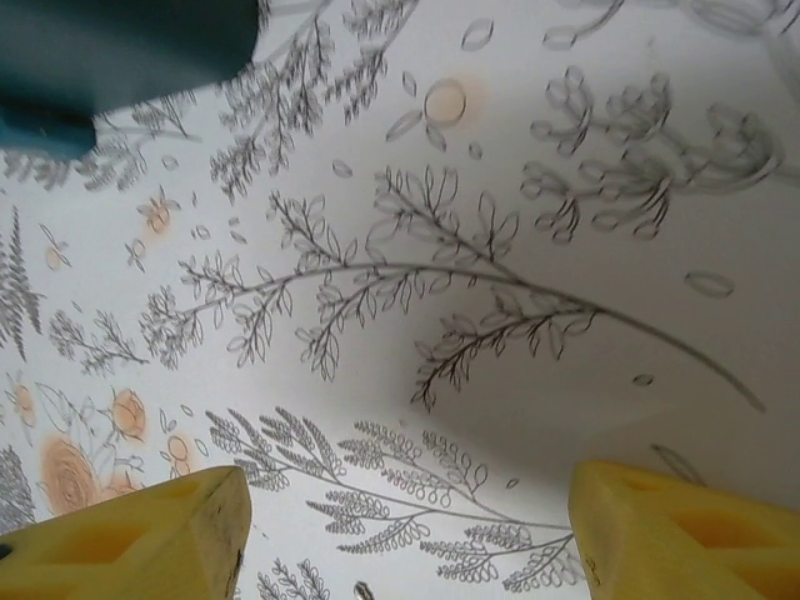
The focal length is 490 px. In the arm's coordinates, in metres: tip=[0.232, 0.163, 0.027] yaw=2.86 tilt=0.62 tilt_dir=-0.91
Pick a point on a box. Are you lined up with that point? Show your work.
Box: at (111, 43)
Going straight down, the gripper lands at: (445, 455)
Error right in the picture ≈ -0.059 m
Error up in the picture ≈ 0.089 m
Picture right, in the arm's axes = (cos(yaw), sin(yaw)) = (cos(2.86), sin(2.86)) = (-0.961, 0.278)
Picture up, in the arm's axes = (-sin(yaw), cos(yaw)) = (-0.278, -0.961)
Move = error right * picture right + error up * picture up = -0.059 * (-0.961, 0.278) + 0.089 * (-0.278, -0.961) = (0.032, -0.102) m
Target = tip + move = (0.232, 0.163) + (0.032, -0.102) = (0.264, 0.061) m
Length of the move = sqrt(0.032^2 + (-0.102)^2) = 0.107 m
Lined up (within 0.02 m)? 0.107 >= 0.02, so no
